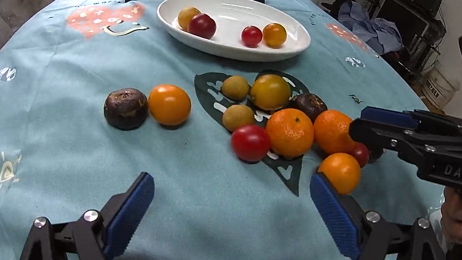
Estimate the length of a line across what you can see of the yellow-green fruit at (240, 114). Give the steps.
Real span ≈ 2.8 cm
Edges: (222, 122), (252, 110)
Span in the image = √((252 - 222)² + (122 - 110)²) = 32 px
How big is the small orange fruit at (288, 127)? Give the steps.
Real span ≈ 4.2 cm
Edges: (283, 109), (298, 156)
Span in the image = √((298 - 283)² + (156 - 109)²) = 49 px
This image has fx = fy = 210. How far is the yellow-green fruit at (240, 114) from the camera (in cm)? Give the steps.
Depth = focal length × real span / span in the image = 210 × 2.8 / 32 = 18.4 cm
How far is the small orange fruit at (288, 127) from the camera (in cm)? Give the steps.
Depth = focal length × real span / span in the image = 210 × 4.2 / 49 = 18.0 cm
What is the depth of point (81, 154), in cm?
13.6
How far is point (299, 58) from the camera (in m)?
0.323
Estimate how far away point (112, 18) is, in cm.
29.1
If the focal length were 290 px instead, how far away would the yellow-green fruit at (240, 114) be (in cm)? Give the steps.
Depth = focal length × real span / span in the image = 290 × 2.8 / 32 = 25.4 cm
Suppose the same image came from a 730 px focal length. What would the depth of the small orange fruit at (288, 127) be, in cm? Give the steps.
Depth = focal length × real span / span in the image = 730 × 4.2 / 49 = 62.6 cm
